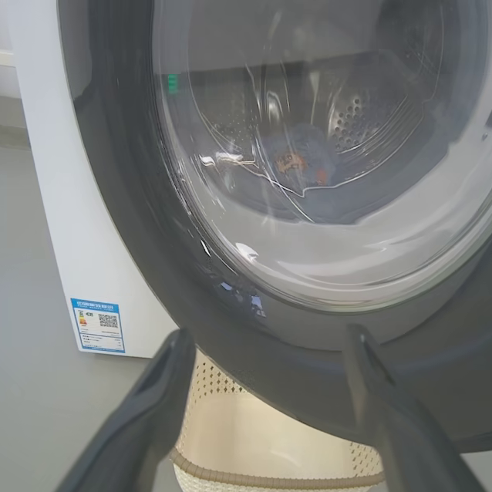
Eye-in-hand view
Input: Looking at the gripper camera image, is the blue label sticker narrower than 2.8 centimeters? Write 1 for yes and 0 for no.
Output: 0
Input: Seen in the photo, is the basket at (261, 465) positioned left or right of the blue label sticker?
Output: right
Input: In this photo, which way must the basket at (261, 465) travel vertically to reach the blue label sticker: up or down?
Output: up
